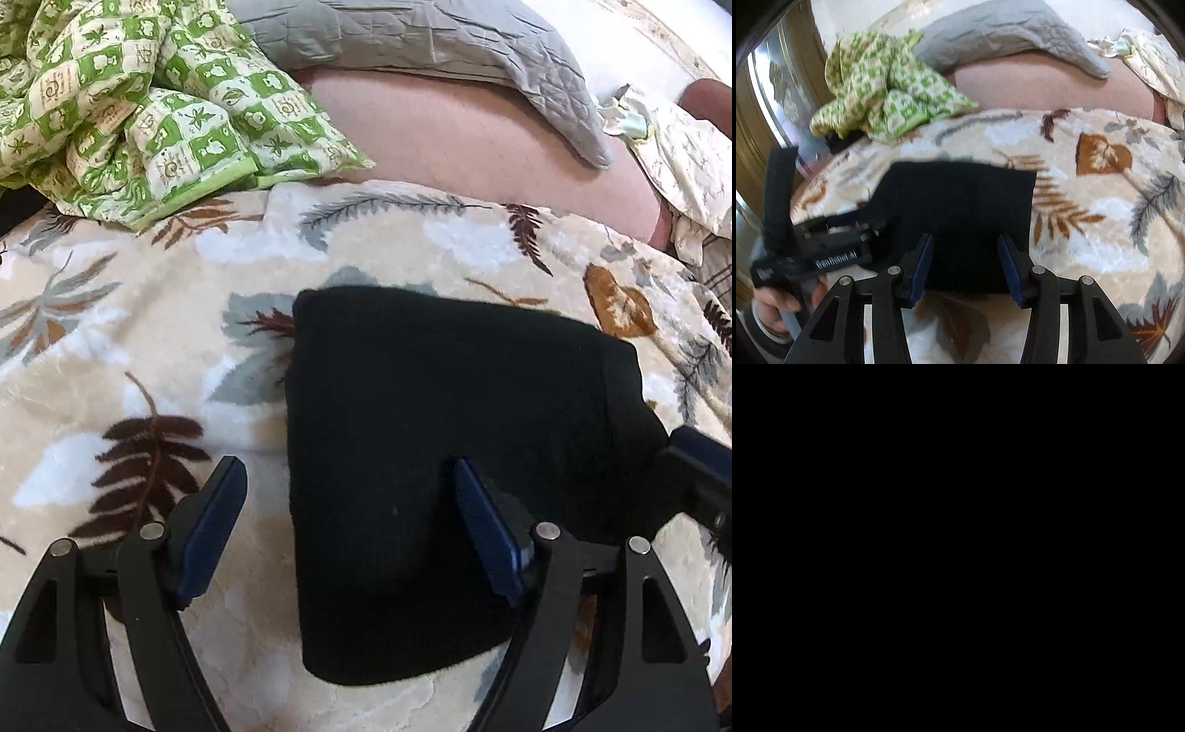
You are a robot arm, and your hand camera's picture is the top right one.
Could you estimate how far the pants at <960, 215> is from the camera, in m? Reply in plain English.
The camera sees the pants at <960, 215> at a depth of 0.164 metres.
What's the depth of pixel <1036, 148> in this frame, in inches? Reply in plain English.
The camera is separated from pixel <1036, 148> by 10.7 inches.
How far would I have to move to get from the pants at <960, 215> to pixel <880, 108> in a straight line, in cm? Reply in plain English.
Taking depth into account, the pants at <960, 215> and pixel <880, 108> are 45.6 centimetres apart.
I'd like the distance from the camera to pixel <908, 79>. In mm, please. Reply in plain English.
Measured from the camera, pixel <908, 79> is 391 millimetres away.
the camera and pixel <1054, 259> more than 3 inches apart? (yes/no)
Yes
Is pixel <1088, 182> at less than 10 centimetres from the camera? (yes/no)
No
